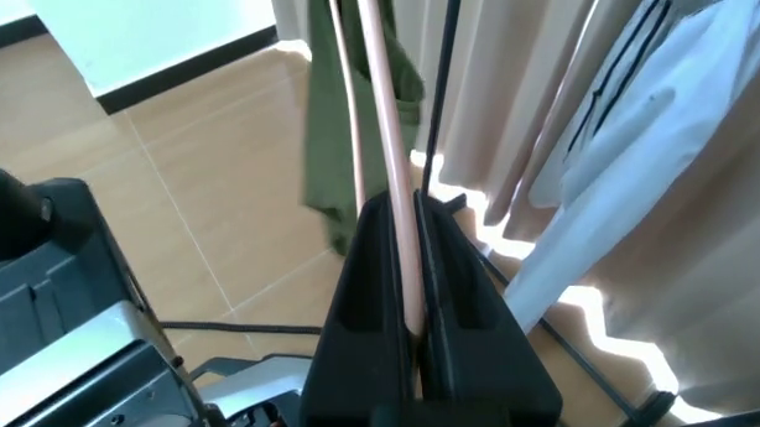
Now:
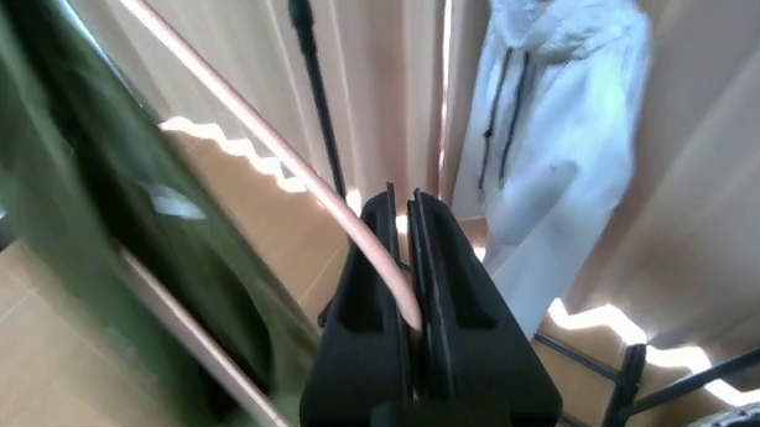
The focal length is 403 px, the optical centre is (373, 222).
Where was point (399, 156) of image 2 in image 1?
[496, 129]
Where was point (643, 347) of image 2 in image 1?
[670, 396]
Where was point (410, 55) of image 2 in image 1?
[546, 25]
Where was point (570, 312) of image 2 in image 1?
[608, 332]
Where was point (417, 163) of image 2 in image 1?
[511, 144]
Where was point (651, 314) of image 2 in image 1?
[693, 367]
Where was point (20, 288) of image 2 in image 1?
[136, 141]
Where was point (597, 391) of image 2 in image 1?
[606, 417]
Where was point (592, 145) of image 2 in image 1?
[697, 74]
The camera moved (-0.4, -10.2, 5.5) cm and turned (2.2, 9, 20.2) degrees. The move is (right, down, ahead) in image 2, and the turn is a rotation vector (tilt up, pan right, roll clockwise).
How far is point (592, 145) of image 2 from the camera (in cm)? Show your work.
Match in image 1: (697, 74)
Lens distortion: small
With the camera's turn undone = (697, 74) rotated by (-2.2, -9, -20.2) degrees = (543, 23)
Shift in y = 23 - 145 = -122 px
Pixels from centre = 23 - 222 = -199 px
Depth = (focal length * move down - pixels from centre * move ahead) / shift = (403 * (-10.2) - (-199) * 5.5) / (-122) = (-4110.6 - (-1094.5)) / (-122) = -3016.1 / (-122) = 24.7 cm
